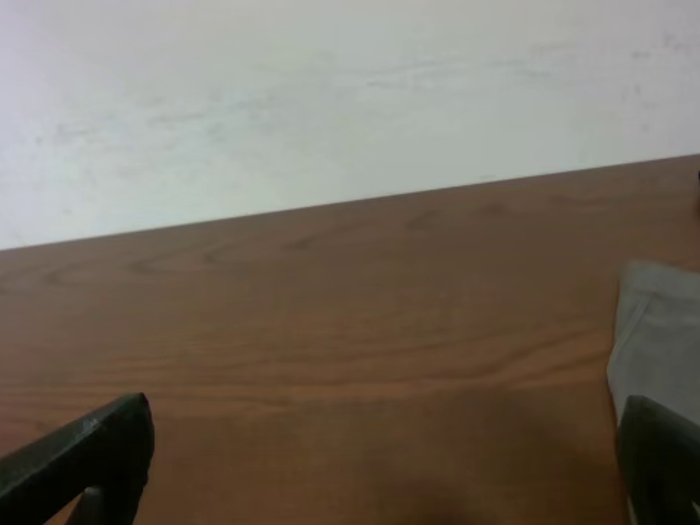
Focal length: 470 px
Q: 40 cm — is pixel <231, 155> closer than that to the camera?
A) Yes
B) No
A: B
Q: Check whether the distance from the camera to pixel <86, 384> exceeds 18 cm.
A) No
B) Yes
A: B
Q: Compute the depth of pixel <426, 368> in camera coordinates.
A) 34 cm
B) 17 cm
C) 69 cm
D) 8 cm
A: A
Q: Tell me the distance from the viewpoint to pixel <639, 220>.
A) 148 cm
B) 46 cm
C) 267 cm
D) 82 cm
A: B
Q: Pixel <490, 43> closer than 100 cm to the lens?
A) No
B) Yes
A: B
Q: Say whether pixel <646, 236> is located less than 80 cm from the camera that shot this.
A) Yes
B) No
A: A
